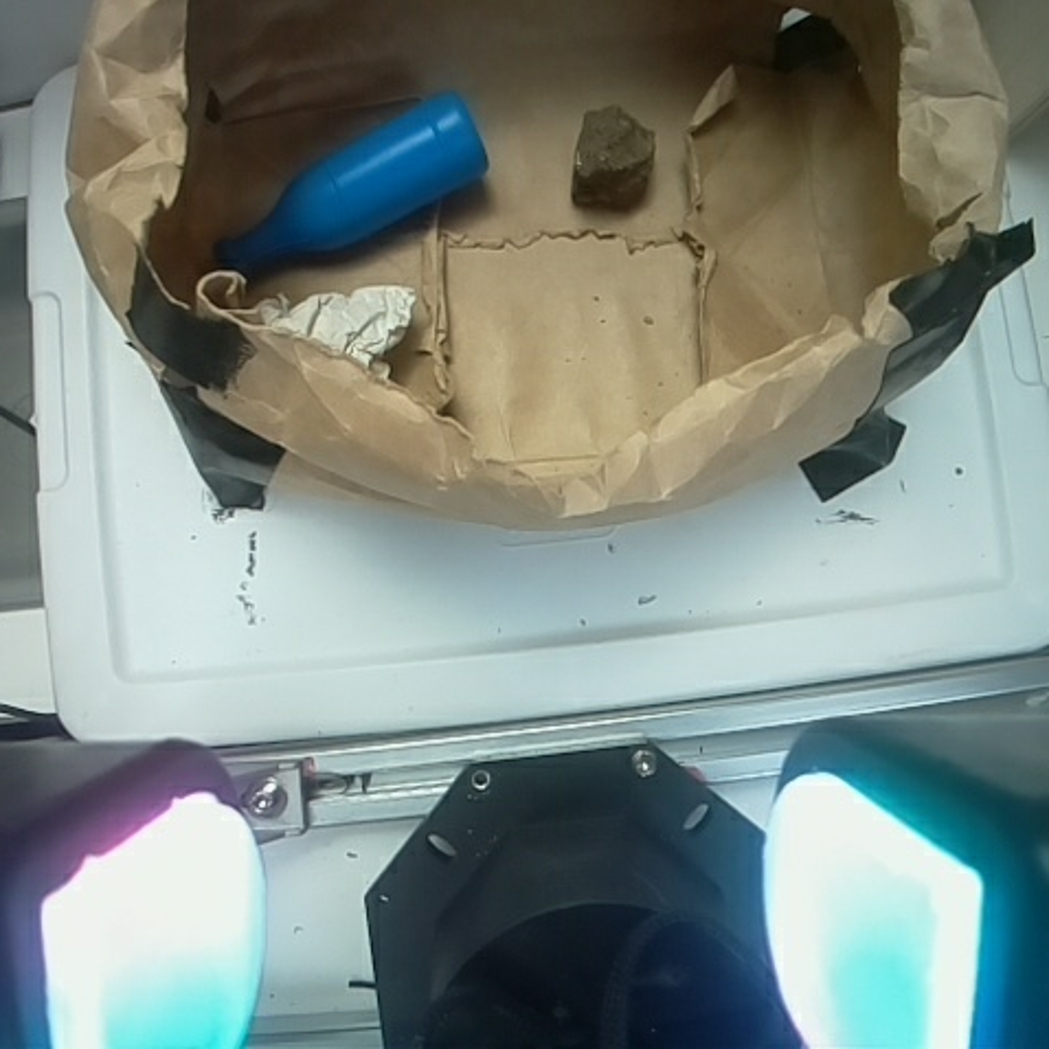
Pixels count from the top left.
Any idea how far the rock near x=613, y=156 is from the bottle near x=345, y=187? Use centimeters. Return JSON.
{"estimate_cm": 10.3}
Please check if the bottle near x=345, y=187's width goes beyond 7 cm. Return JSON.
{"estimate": false}
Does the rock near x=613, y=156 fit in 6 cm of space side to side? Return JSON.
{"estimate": true}
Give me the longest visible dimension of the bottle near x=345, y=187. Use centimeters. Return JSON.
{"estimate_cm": 11.0}
